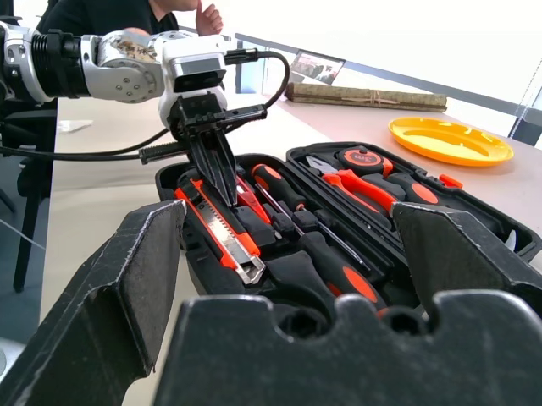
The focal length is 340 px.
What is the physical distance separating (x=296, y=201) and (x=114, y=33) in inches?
9.35

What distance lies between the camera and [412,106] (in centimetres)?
76.5

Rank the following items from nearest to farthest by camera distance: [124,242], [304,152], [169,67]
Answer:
[124,242] → [169,67] → [304,152]

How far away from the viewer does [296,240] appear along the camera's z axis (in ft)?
0.903

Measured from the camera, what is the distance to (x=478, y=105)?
0.888 m

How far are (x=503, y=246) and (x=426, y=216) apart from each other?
0.065 ft

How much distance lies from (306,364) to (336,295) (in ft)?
0.631

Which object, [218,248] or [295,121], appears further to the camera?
[295,121]

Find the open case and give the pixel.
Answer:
(499,232)

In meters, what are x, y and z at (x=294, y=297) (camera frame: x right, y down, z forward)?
(0.017, 0.065, 0.221)

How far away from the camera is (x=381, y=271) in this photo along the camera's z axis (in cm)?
25.0

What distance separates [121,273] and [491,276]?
0.067 metres

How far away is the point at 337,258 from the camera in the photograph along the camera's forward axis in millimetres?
246

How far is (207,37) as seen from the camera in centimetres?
25.7

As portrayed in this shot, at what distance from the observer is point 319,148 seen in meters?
0.428

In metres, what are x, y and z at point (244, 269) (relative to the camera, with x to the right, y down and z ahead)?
(-0.017, 0.050, 0.234)

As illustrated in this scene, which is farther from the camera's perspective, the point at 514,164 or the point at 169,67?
the point at 514,164

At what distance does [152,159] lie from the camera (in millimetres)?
302
